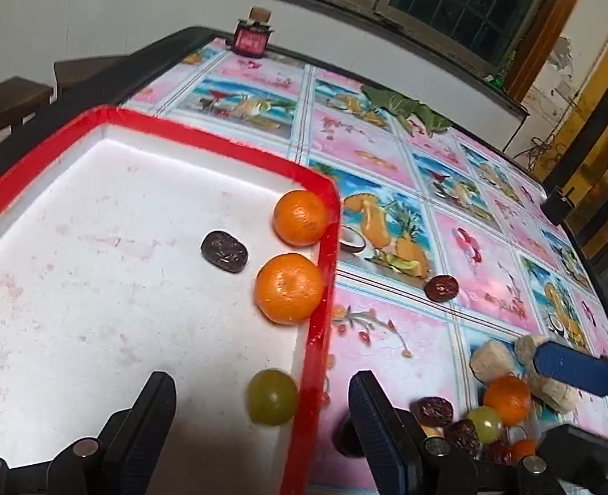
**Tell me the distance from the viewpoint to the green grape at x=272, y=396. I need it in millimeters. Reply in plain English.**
Estimated at 138mm.

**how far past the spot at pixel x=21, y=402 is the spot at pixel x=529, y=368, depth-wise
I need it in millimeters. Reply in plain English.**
Approximately 140mm.

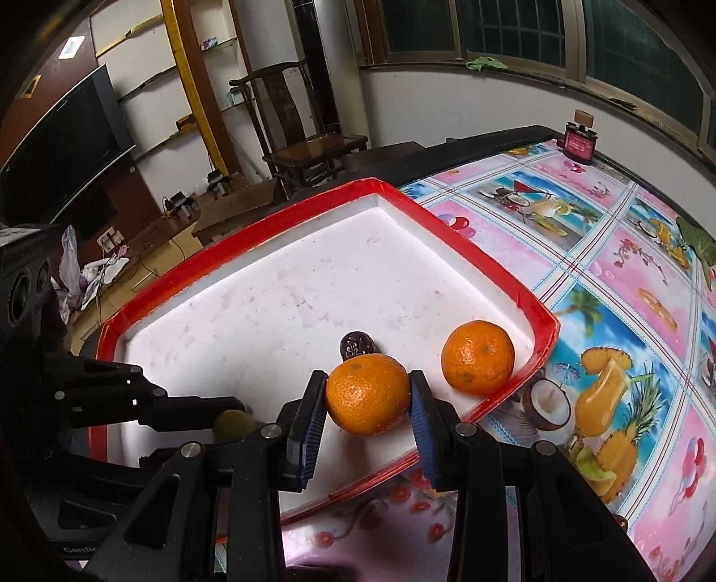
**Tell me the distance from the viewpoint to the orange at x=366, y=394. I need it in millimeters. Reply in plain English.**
Estimated at 99mm.

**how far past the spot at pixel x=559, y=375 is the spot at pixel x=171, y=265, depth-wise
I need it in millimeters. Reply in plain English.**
Approximately 1180mm.

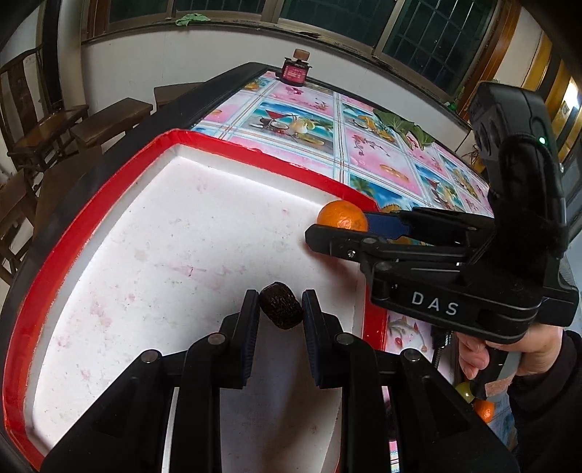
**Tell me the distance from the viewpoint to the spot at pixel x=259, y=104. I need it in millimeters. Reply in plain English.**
Estimated at 308mm.

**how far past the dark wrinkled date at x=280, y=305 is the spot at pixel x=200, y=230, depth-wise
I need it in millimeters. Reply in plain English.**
Approximately 42mm.

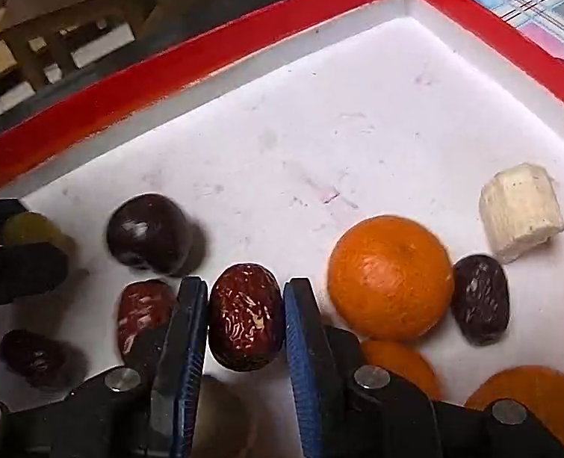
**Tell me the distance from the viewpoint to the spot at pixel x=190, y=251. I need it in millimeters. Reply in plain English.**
Estimated at 161mm.

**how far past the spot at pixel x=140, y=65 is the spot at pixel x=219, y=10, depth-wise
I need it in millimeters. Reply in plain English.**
Approximately 65mm.

